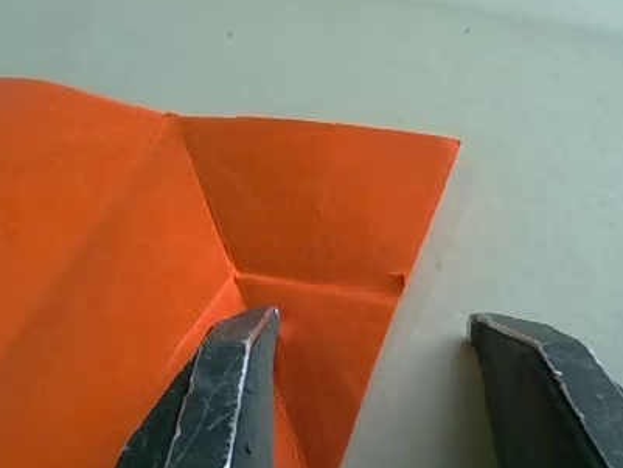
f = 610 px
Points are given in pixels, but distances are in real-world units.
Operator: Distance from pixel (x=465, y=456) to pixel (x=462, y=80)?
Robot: About 8.0 centimetres.
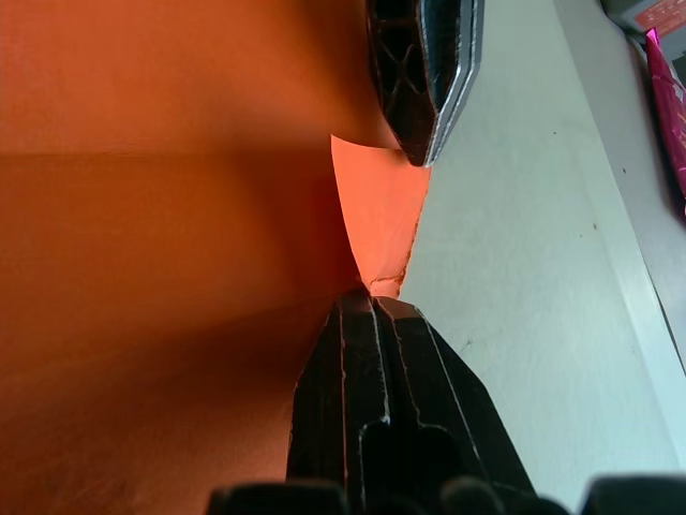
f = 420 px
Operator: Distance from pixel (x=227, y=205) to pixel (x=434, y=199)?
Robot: About 7.4 centimetres.
